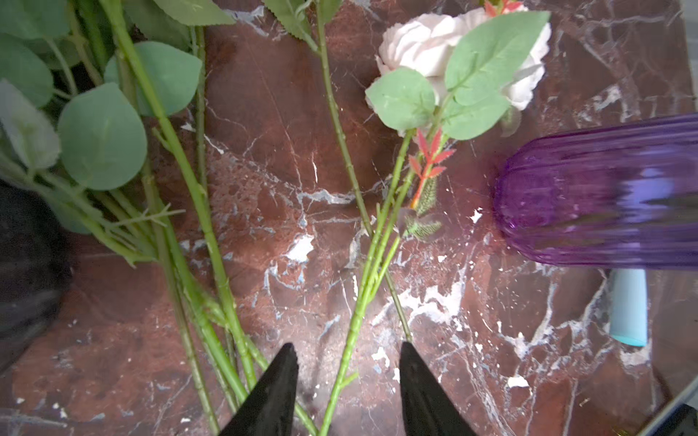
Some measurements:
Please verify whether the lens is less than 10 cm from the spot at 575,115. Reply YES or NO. NO
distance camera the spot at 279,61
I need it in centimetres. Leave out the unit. 16.9
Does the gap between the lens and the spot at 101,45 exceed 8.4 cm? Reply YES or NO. YES
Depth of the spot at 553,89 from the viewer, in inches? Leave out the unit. 9.9
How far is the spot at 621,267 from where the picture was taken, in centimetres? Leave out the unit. 17.1
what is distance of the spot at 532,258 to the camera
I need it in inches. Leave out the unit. 8.5
